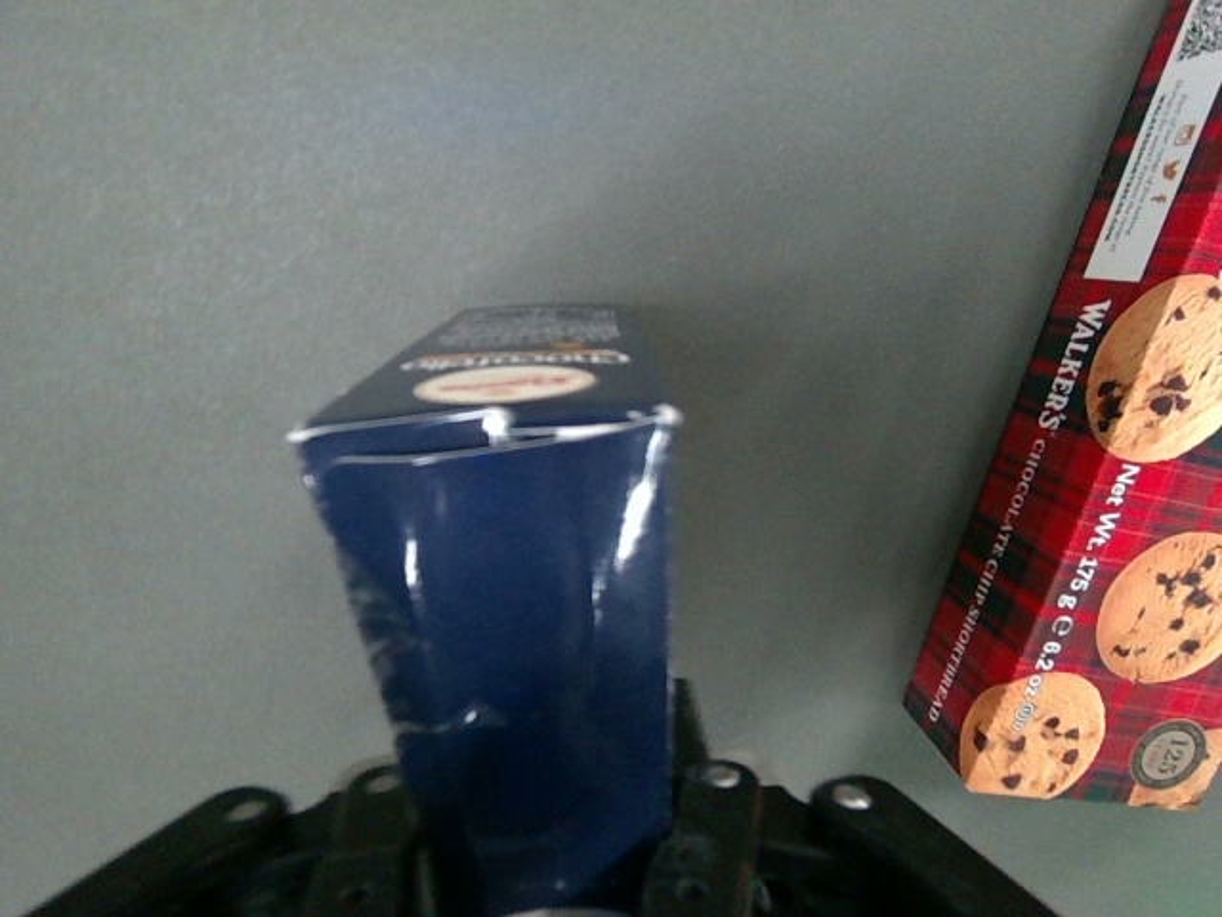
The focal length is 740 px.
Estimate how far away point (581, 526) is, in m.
0.080
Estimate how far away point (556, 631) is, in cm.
8.5
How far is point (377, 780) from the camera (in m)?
0.115
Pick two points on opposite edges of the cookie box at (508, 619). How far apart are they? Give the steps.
Real size ≈ 3.6 cm
Opposite edges: (372, 664), (666, 569)
Size in the image = sqrt((666 - 372)^2 + (664 - 569)^2) = 309 px
